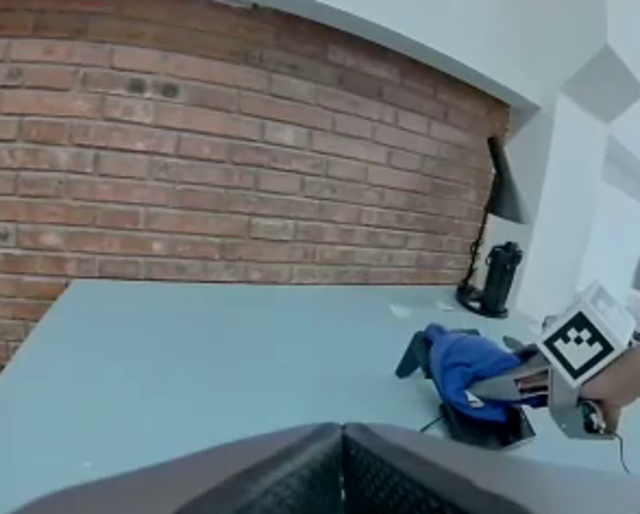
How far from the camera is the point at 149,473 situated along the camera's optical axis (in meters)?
0.070

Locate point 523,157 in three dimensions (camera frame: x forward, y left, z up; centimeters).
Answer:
(98.4, -69.7, 34.4)

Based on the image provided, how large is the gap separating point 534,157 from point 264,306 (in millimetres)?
974

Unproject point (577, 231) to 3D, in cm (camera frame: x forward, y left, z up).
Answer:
(102.3, -96.3, 9.4)

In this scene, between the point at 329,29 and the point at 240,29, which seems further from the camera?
the point at 329,29

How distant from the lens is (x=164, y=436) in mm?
326

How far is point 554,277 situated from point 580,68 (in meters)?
0.725

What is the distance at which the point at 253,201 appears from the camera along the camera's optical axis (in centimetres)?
79.6

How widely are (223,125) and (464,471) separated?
0.789m

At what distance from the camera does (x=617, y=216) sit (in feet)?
4.973

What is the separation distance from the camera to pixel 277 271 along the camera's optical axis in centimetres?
86.4

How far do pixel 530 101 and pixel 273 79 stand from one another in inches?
31.14

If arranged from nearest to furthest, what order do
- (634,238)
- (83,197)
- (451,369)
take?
1. (451,369)
2. (83,197)
3. (634,238)

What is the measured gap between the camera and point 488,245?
1.045 m

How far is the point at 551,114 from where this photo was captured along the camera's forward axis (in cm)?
87.6

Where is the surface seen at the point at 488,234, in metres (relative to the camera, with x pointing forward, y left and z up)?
(1.043, -0.579, 0.079)

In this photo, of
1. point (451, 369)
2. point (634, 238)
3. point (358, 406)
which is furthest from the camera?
point (634, 238)

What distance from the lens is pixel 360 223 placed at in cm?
91.7

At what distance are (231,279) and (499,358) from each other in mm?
649

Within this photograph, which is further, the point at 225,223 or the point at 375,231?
the point at 375,231

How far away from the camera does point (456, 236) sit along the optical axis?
1.070 m

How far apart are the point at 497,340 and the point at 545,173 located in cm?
60.7
